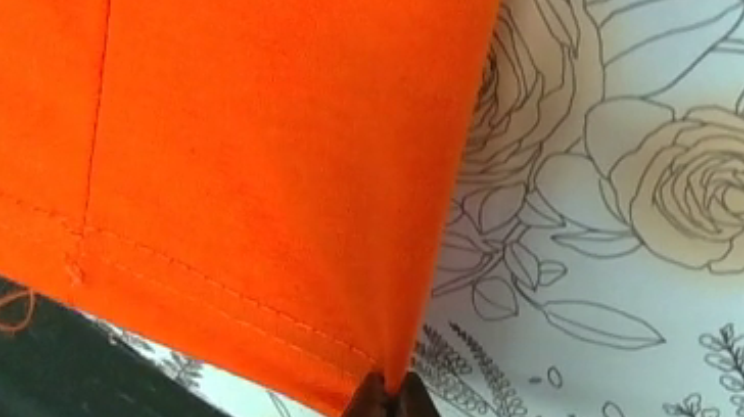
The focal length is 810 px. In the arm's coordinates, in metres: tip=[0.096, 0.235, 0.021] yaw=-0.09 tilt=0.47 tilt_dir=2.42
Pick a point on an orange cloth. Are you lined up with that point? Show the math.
Orange cloth: at (129, 48)
Going straight down, the gripper lands at: (416, 354)
Gap right in the image ≈ -0.050 m
Gap up in the image ≈ 0.057 m
Image right, in the arm's axes = (cos(yaw), sin(yaw)) = (cos(-0.09), sin(-0.09)) = (0.996, -0.090)
Image up, in the arm's axes = (-sin(yaw), cos(yaw)) = (0.090, 0.996)
Move = gap right × image right + gap up × image up = -0.050 × (0.996, -0.090) + 0.057 × (0.090, 0.996) = (-0.045, 0.061) m
Target = tip + move = (0.096, 0.235) + (-0.045, 0.061) = (0.051, 0.296) m
Length of the move = √((-0.045)² + 0.061²) = 0.076 m
Lined up (within 0.02 m)? 0.076 ≥ 0.02, so no
